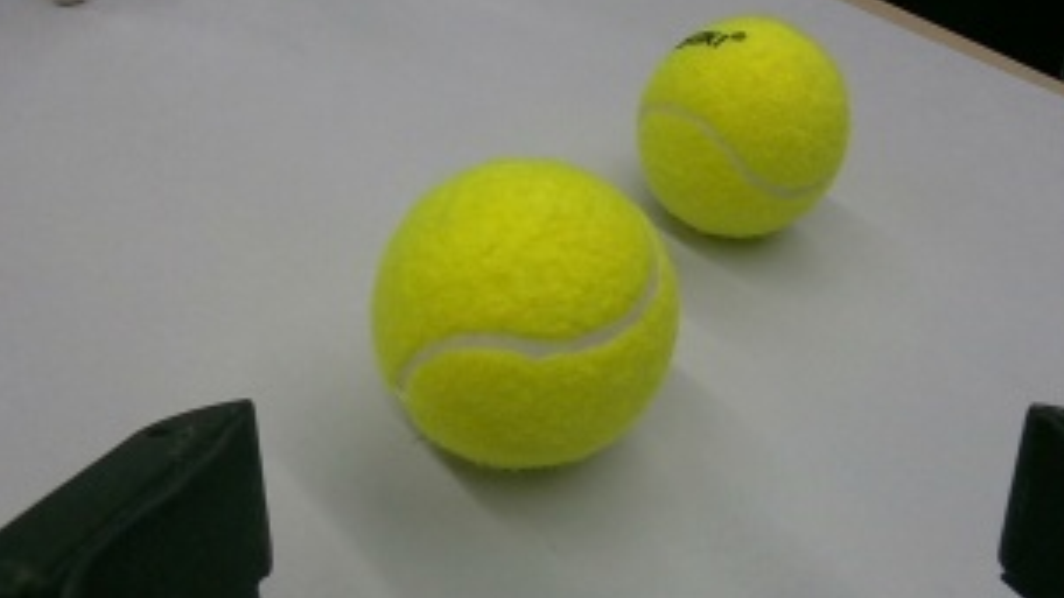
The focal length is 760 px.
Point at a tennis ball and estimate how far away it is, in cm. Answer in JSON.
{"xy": [526, 285], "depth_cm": 13.7}
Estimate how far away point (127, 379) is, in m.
0.18
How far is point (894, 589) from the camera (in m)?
0.17
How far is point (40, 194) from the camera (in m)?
0.22
